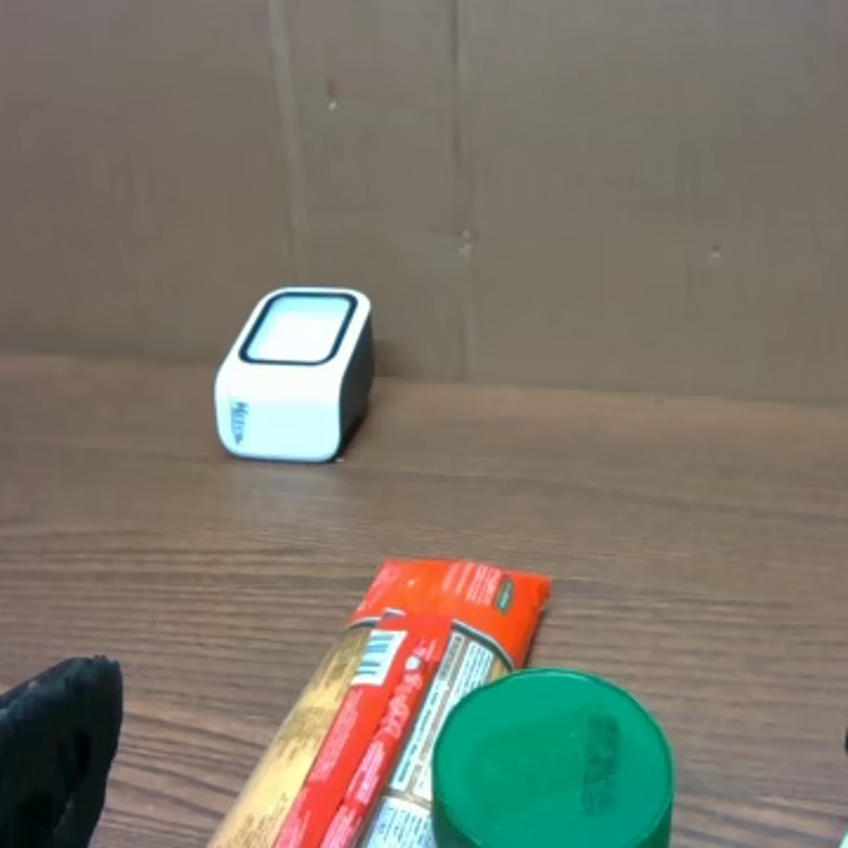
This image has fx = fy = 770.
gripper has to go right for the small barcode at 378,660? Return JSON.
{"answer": false}
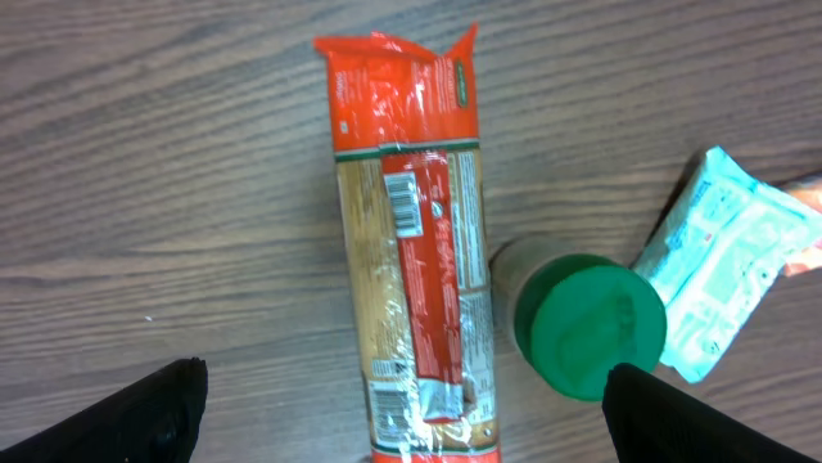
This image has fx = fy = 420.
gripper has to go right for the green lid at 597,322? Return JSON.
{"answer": true}
